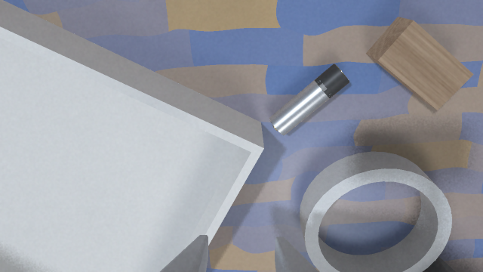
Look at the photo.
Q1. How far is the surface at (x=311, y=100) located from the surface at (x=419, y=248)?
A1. 0.131 m

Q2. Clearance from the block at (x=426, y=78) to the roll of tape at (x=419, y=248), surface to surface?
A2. 0.039 m

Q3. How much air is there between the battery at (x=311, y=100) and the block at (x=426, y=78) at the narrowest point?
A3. 0.017 m

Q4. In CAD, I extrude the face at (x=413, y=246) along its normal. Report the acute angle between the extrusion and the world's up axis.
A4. 90 degrees

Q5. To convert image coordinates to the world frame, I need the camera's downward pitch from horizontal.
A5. 67 degrees

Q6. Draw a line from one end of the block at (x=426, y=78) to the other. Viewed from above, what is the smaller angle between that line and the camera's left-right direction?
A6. 37 degrees

